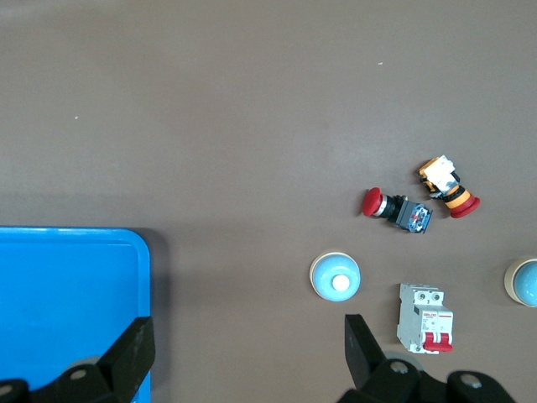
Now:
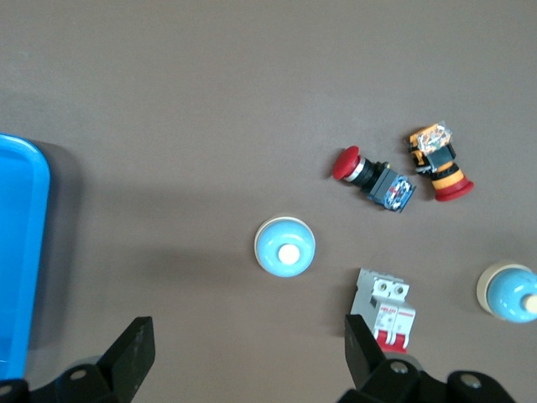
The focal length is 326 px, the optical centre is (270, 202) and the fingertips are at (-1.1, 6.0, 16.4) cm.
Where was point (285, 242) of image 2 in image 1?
[336, 273]
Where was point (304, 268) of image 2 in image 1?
[354, 291]
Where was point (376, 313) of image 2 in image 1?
[420, 319]
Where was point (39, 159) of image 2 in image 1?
[141, 241]
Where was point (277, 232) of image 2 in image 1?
[327, 266]
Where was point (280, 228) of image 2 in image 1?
[329, 263]
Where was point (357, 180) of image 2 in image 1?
[383, 214]
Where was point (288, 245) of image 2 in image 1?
[338, 276]
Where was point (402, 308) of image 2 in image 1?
[441, 312]
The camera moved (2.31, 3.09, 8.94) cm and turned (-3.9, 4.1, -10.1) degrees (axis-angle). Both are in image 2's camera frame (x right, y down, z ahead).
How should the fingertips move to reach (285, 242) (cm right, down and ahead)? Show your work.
Match in image 1: (336, 273)
Lens distortion: small
Without the rotation = (336, 273) rotated by (3.9, -4.1, 10.1) degrees = (300, 258)
Shift in y = 258 - 242 = 16 px
Pixels from centre = 258 - 202 = 56 px
Depth = (focal length * move down - pixels from centre * move ahead) / shift = (326 * 3.09 - 56 * 8.94) / 16 = (1007.34 - 500.64) / 16 = 506.7 / 16 = 31.7 cm
Right of the camera = (x - centre x) * depth / focal length = (285 - 270) * 31.7 / 326 = 1.5 cm
Down from the camera = (y - centre y) * depth / focal length = (242 - 202) * 31.7 / 326 = 3.9 cm
Offset = (right, down, depth) - fingertips = (1.5, 3.9, 31.7) - (-1.1, 6.0, 16.4) = (2.6, -2.1, 15.3) cm
Is that point where the fingertips would close? no
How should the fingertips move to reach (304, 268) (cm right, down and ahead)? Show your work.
Match in image 1: (354, 291)
Lens distortion: small, but the point shifts too little to triangulate reliably
Depth ~ 32.4 cm
Right of the camera = (x - centre x) * depth / focal length = (304 - 270) * 32.4 / 326 = 3.4 cm
Down from the camera = (y - centre y) * depth / focal length = (268 - 202) * 32.4 / 326 = 6.6 cm
Offset = (right, down, depth) - fingertips = (3.4, 6.6, 32.4) - (-1.1, 6.0, 16.4) = (4.5, 0.6, 16.0) cm
Is that point where the fingertips would close? no
